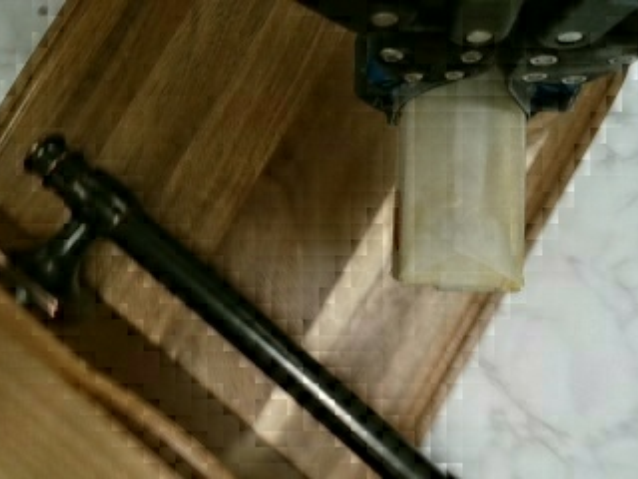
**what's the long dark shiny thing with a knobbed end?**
a bar handle

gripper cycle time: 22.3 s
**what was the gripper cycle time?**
The gripper cycle time was 22.3 s.

**How far does the board seen at (234, 150) lie from the point of view of this shot? I need it in cm. A rough figure will do. Don't use digits.**
Thirty-seven centimetres.

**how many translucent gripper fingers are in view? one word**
One

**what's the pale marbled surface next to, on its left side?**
a wooden panel

